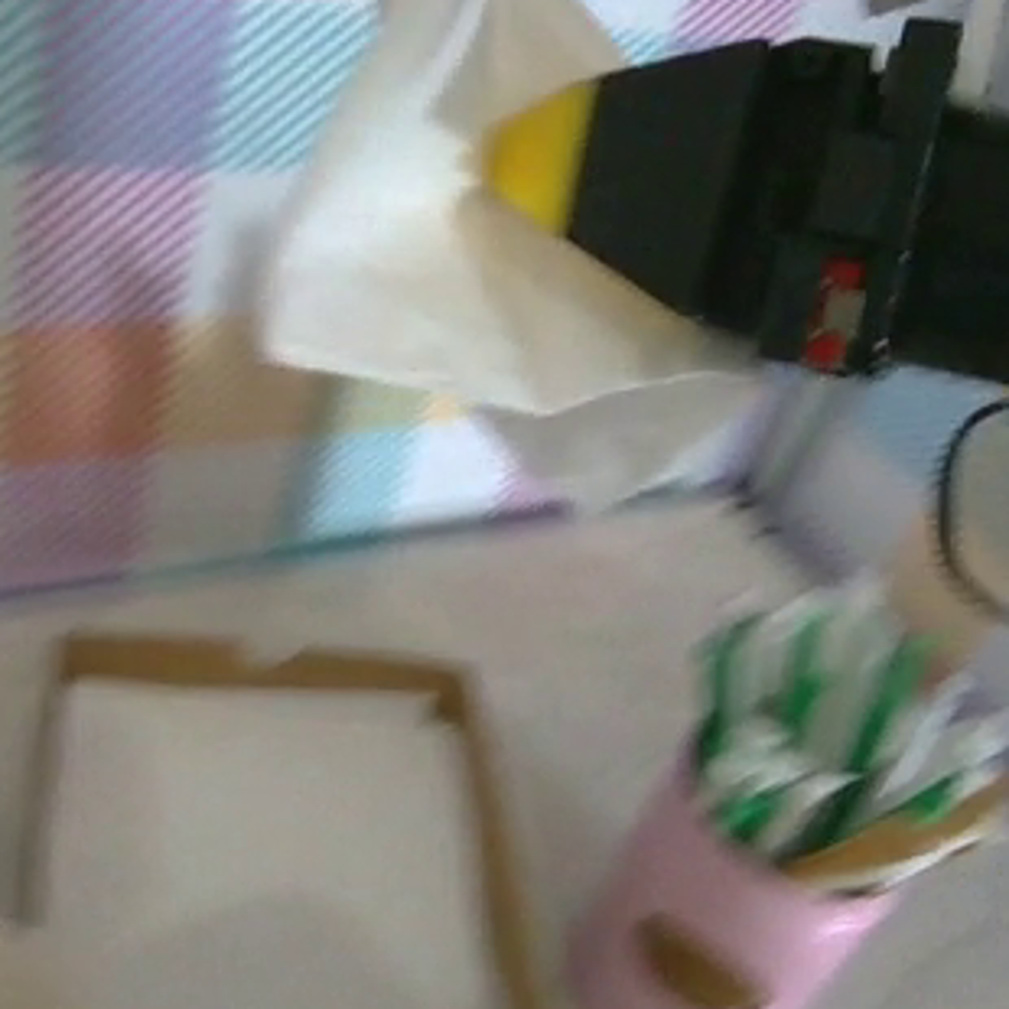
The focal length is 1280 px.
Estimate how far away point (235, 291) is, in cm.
67.9
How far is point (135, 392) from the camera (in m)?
0.687
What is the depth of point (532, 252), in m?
0.286
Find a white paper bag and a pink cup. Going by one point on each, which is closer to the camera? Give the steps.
White paper bag: pixel (405, 278), depth ≈ 27.7 cm
Pink cup: pixel (701, 958), depth ≈ 52.1 cm
Comparison: 27.7 < 52.1
Closer to the camera: white paper bag
